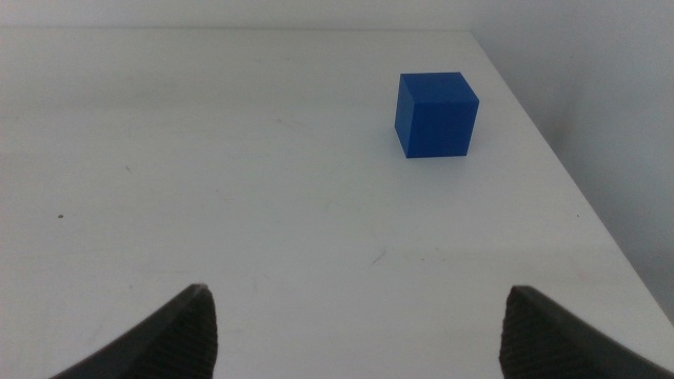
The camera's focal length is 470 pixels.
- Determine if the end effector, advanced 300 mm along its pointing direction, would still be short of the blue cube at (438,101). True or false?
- False.
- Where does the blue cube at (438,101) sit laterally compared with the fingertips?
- 69 mm to the right.
